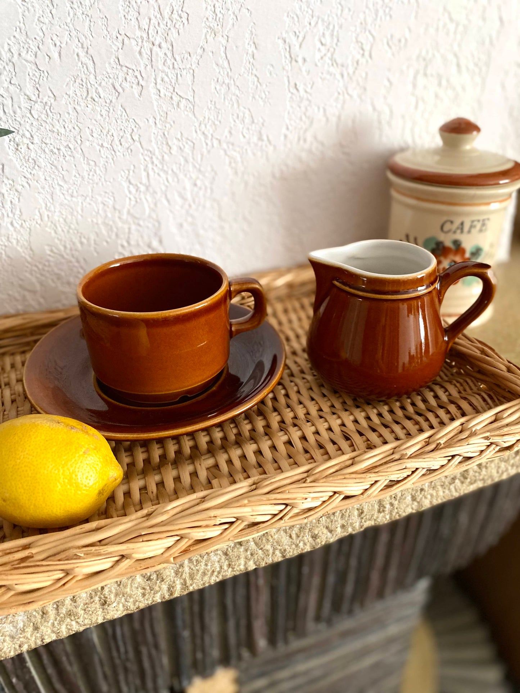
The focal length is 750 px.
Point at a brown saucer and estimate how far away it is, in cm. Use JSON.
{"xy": [127, 421], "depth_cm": 40.5}
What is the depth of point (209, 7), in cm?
45.9
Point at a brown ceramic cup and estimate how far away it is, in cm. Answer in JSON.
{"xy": [161, 323], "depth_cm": 38.3}
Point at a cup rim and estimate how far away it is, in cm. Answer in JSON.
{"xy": [151, 313], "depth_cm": 37.7}
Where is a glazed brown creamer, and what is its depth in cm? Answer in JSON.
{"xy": [385, 316], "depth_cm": 41.0}
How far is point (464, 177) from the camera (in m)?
0.484
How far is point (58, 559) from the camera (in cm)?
34.3
